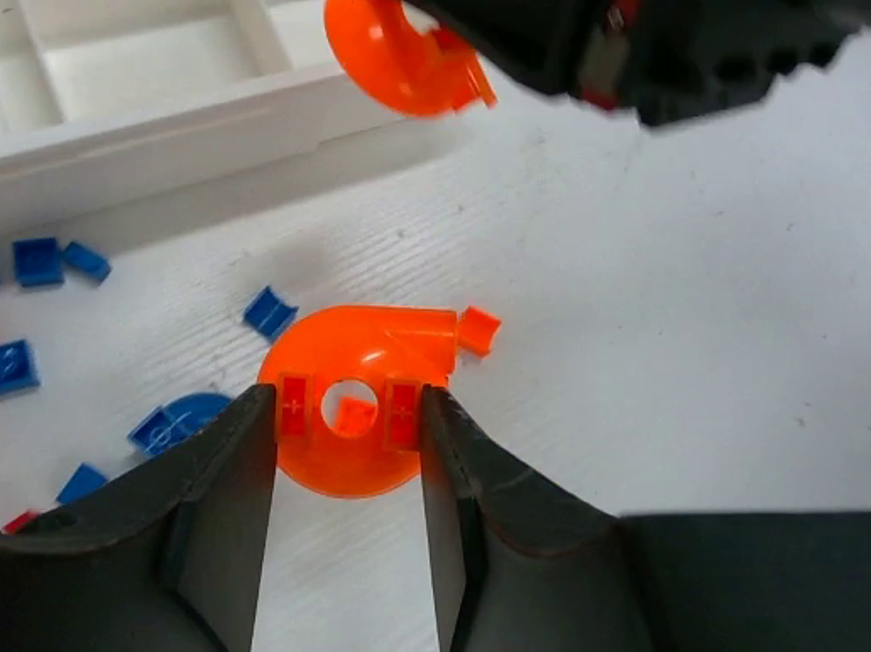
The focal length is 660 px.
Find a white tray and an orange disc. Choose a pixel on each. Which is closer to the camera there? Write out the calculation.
White tray: pixel (48, 66), depth ≈ 24.9 cm
Orange disc: pixel (416, 73), depth ≈ 17.5 cm
Comparison: 17.5 < 24.9
Closer: orange disc
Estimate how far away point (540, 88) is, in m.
0.124
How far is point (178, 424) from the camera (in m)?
0.231
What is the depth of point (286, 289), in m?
0.274
